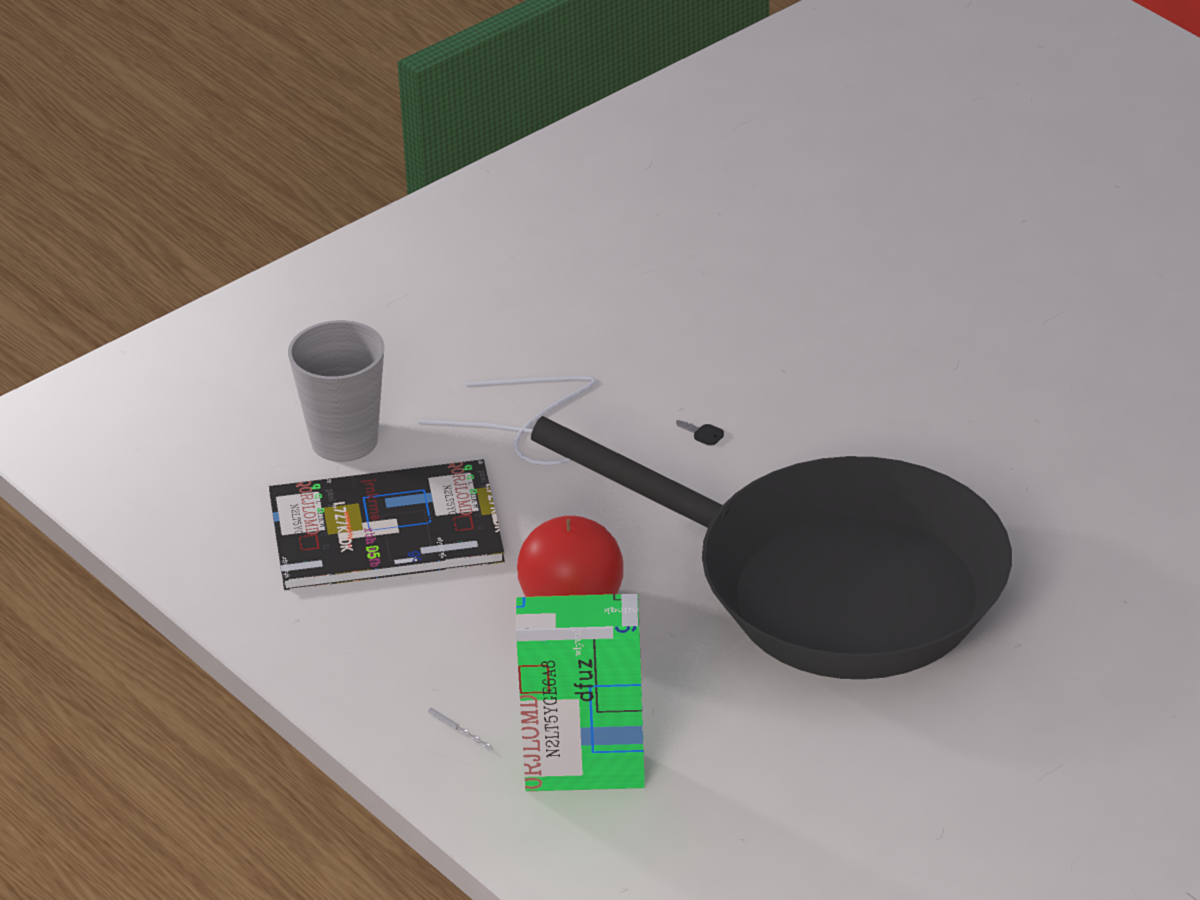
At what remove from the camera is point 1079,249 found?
11.546 feet

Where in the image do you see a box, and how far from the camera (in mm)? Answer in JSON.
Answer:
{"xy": [580, 692], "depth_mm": 2949}

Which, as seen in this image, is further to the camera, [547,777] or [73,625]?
[73,625]

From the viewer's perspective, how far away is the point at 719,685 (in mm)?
3096

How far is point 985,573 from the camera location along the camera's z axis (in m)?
3.161

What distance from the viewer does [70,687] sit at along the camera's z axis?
4498mm

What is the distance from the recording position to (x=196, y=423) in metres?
3.369

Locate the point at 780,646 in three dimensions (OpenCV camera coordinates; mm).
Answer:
(137, 149, 3074)

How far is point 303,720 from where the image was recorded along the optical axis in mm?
3080

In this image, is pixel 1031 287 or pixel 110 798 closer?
pixel 1031 287

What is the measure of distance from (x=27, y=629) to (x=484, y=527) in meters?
1.458

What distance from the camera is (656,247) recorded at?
3.542 m

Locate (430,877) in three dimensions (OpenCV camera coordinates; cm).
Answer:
(-17.7, 44.7, 424.7)

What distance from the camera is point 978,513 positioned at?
10.457 feet

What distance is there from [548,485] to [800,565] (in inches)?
9.03

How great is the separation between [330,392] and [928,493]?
486mm

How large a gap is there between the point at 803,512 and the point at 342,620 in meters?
0.378

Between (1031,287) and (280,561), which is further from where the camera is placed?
(1031,287)
